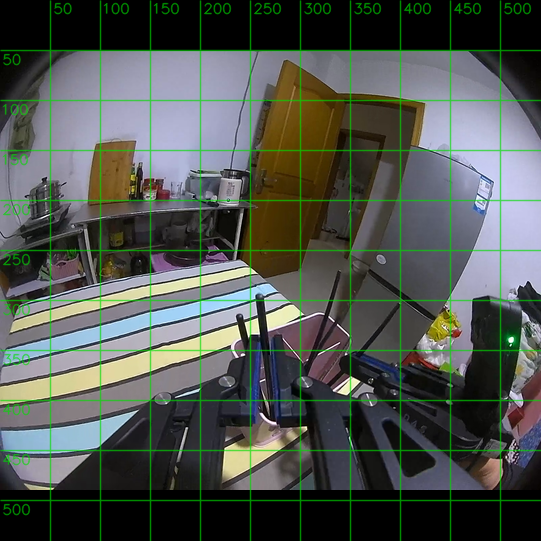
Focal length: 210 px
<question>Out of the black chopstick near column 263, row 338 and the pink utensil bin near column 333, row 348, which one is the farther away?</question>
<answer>The pink utensil bin</answer>
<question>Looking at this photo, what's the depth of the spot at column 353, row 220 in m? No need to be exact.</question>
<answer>3.6 m</answer>
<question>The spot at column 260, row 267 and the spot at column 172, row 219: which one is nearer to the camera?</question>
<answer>The spot at column 172, row 219</answer>
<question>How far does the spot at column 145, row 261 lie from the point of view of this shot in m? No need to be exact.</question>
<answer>1.4 m</answer>
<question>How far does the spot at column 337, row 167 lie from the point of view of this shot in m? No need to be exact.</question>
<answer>3.0 m</answer>
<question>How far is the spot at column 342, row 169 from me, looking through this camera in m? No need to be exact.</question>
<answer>3.1 m</answer>
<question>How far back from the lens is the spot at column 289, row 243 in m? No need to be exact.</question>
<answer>2.0 m</answer>
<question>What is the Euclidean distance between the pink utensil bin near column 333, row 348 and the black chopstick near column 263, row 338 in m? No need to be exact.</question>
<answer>0.2 m</answer>
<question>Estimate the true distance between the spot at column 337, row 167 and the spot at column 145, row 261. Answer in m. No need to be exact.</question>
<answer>3.3 m</answer>
